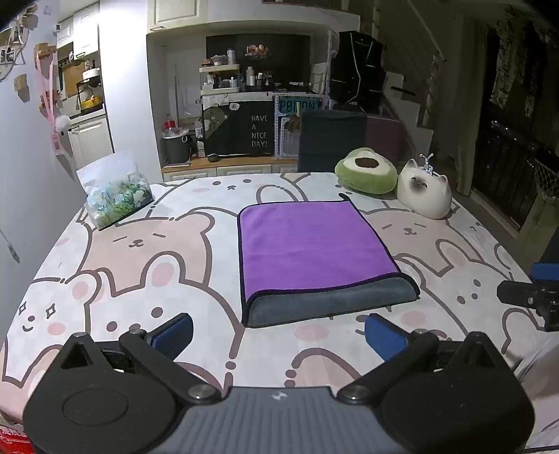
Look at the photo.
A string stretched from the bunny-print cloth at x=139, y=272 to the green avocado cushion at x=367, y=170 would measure 0.58 metres.
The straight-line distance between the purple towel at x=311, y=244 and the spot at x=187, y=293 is 0.25 metres.
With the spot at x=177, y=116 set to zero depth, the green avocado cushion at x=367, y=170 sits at -1.50 metres.
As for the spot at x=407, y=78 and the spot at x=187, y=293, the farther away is the spot at x=407, y=78.
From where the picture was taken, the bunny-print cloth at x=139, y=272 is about 0.44 metres away.
